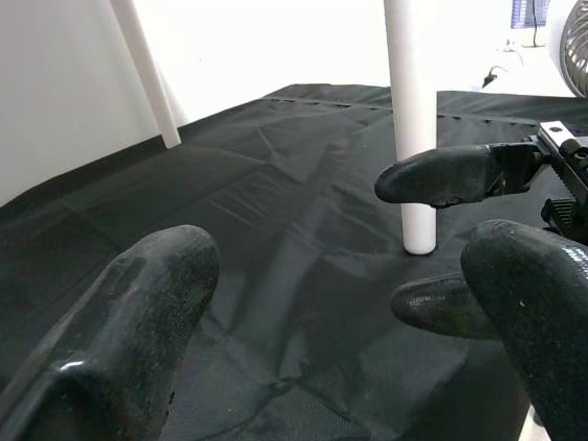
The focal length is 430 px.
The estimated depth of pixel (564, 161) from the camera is 0.174 metres.
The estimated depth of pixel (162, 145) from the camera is 0.650 metres.
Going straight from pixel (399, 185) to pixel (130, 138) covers 0.620 metres.
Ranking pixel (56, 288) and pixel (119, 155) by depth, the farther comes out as pixel (119, 155).
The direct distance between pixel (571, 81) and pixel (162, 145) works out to 0.669 metres.
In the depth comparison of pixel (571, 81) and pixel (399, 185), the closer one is pixel (399, 185).
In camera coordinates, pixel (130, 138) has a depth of 0.709 metres.
